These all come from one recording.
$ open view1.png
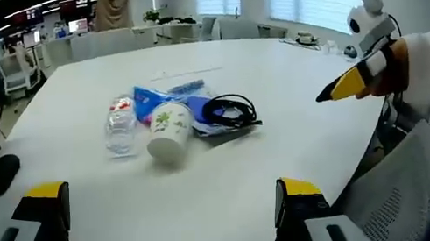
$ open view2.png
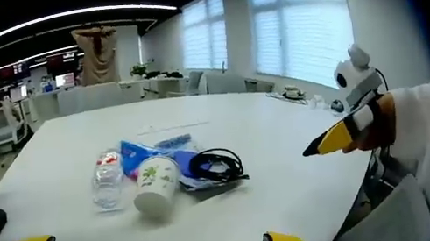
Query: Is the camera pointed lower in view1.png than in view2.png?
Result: Yes.
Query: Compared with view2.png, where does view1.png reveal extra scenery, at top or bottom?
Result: Bottom.
